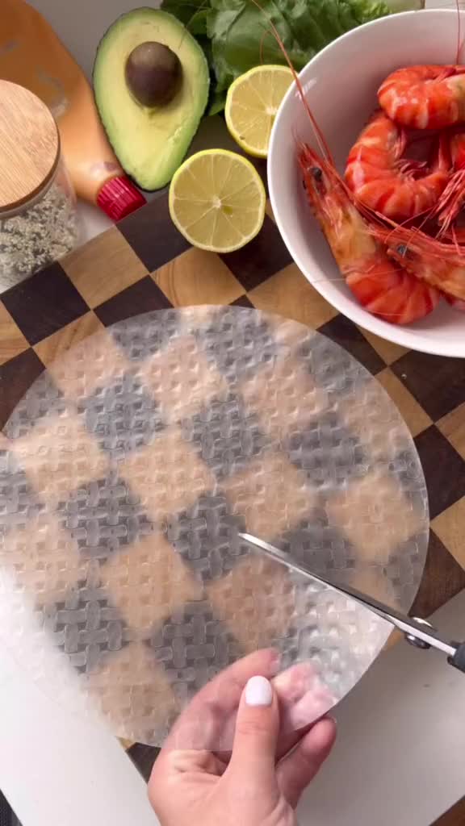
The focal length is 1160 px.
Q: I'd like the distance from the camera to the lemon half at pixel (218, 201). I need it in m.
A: 0.621 metres
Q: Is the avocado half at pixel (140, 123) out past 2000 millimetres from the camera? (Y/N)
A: N
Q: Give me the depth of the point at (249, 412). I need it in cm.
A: 62.7 centimetres
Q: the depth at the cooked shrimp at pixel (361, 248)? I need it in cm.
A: 59.8 centimetres
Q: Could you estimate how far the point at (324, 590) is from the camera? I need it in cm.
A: 60.8 centimetres
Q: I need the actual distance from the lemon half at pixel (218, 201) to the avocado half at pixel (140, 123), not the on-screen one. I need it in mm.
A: 88 millimetres
